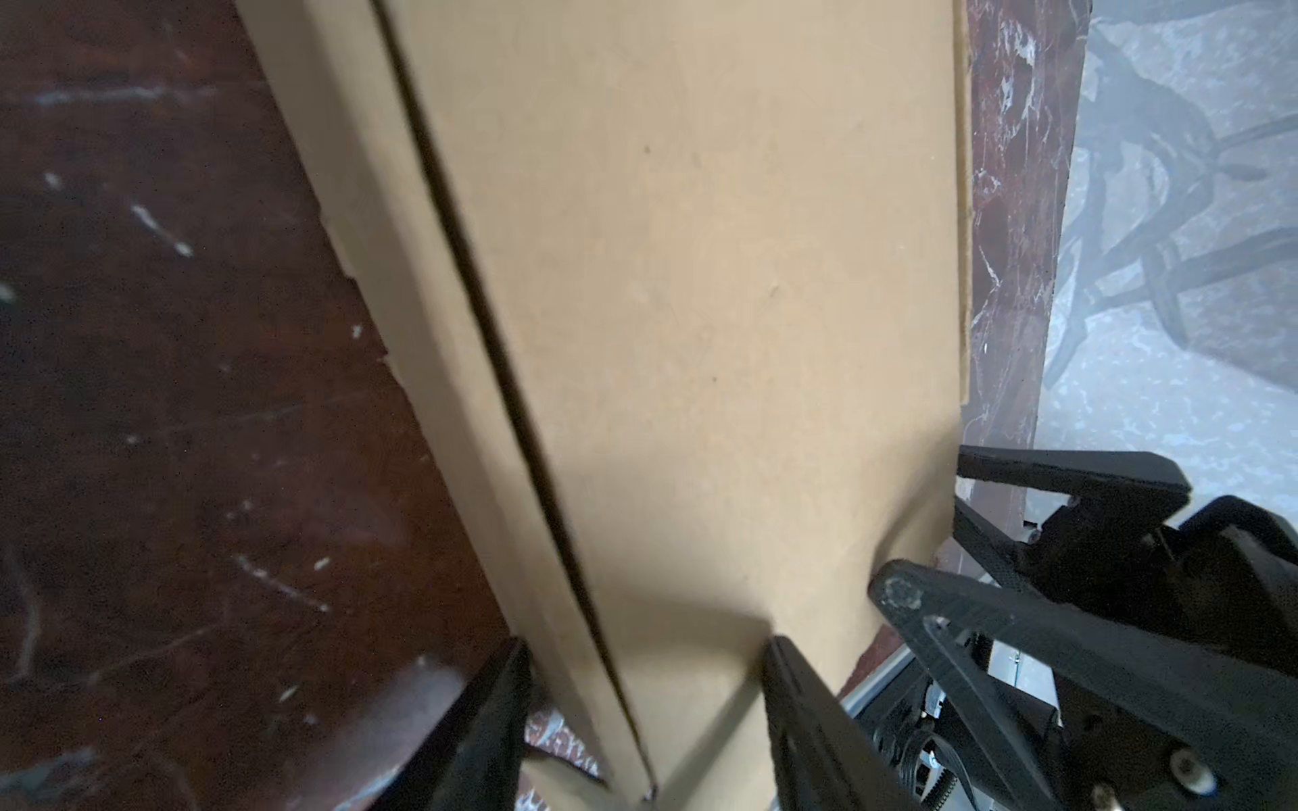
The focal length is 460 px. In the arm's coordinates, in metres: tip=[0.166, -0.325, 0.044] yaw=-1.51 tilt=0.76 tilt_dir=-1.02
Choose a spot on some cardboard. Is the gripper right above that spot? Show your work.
Cardboard: at (642, 207)
Spot straight below the gripper: (643, 667)
Offset right in the picture ≈ -0.011 m
Offset up in the picture ≈ 0.080 m
Picture right, in the arm's axes = (cos(yaw), sin(yaw)) = (cos(-1.51), sin(-1.51)) = (0.061, -0.998)
Picture up, in the arm's axes = (-sin(yaw), cos(yaw)) = (0.998, 0.061)
Move = offset right * picture right + offset up * picture up = -0.011 * (0.061, -0.998) + 0.080 * (0.998, 0.061) = (0.079, 0.016) m
Goal = tip + move = (0.166, -0.325) + (0.079, 0.016) = (0.245, -0.309) m
Distance to move = sqrt(0.079^2 + 0.016^2) = 0.081 m
Lined up (within 0.02 m)? 0.081 >= 0.02, so no
